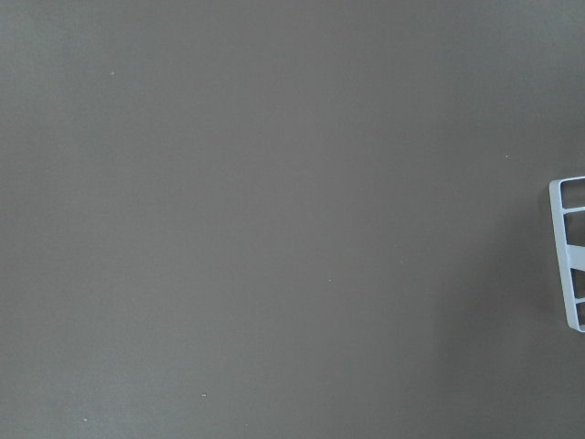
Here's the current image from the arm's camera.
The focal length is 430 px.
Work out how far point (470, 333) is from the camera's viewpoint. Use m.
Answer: 0.372
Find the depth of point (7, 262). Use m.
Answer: 0.373
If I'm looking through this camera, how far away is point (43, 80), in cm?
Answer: 36.6
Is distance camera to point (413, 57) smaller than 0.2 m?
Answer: no
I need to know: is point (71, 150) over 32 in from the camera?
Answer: no
